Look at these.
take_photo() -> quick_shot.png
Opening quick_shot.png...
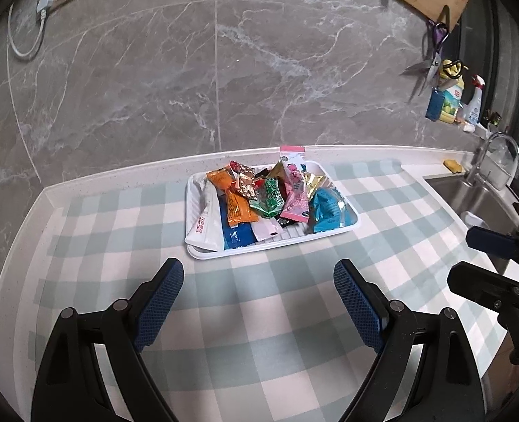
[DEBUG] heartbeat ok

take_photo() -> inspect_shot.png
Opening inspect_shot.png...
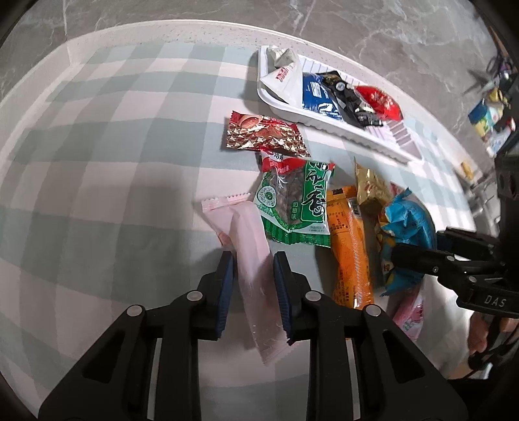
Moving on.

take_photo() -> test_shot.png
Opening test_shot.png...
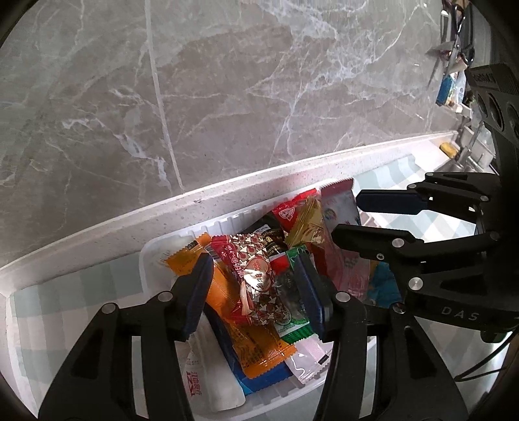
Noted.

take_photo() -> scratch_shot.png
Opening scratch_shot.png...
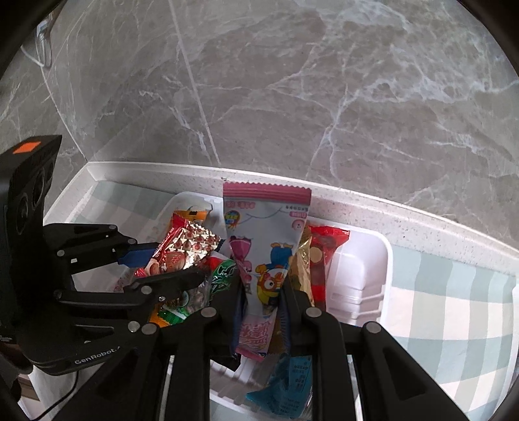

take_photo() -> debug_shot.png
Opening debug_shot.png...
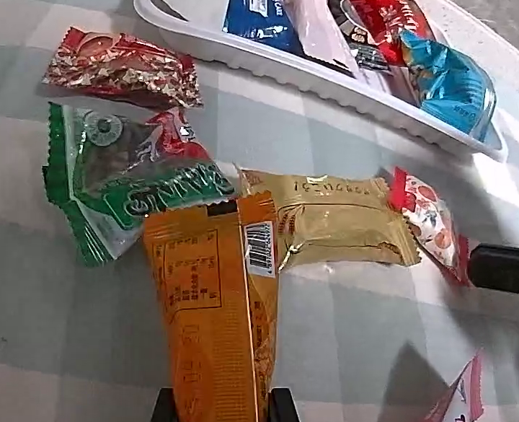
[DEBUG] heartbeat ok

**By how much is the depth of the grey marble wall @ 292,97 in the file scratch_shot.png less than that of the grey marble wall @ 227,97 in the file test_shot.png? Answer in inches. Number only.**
0.9

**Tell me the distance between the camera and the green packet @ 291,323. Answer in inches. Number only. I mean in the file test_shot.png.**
5.2

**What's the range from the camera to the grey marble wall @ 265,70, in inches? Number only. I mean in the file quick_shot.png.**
12.5

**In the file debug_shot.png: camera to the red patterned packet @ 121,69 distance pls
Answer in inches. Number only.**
7.6

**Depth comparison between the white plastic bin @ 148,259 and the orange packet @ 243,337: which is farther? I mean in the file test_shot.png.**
white plastic bin

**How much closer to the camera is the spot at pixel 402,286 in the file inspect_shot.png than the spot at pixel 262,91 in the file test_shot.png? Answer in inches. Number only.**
1.7

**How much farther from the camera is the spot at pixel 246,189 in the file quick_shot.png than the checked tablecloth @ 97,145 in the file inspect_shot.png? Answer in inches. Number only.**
7.2

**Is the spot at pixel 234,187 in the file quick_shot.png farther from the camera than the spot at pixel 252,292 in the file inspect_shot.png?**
Yes

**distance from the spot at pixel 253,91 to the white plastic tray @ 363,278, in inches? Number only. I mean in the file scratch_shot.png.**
8.2

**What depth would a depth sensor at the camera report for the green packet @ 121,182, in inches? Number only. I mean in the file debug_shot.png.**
6.1

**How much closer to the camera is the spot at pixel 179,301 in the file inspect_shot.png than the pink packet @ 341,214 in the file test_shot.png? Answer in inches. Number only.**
2.5

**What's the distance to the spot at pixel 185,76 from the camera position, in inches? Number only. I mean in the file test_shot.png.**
4.9

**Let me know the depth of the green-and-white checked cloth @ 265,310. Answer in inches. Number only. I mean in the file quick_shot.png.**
9.8

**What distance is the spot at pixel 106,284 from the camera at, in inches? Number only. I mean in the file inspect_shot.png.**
3.8

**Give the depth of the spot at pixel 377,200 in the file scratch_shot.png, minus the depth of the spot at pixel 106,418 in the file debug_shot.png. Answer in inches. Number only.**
2.0

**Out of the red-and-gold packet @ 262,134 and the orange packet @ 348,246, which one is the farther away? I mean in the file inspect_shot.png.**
red-and-gold packet

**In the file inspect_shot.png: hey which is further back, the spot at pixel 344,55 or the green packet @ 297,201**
spot at pixel 344,55

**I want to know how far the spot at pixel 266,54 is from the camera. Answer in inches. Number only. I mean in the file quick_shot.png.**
11.6

